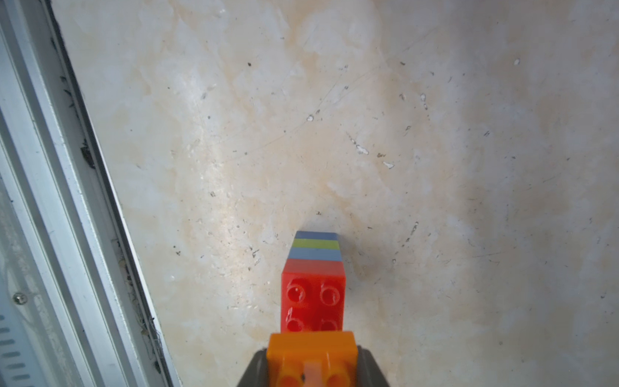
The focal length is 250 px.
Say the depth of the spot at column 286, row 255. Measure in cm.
19.6 centimetres
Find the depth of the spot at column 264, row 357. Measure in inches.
3.3 inches
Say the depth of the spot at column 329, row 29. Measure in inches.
7.0 inches
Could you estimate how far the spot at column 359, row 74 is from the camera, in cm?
17.9 centimetres
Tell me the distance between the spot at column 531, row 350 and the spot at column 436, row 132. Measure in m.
0.186 metres
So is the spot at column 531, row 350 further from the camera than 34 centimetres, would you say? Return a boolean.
false
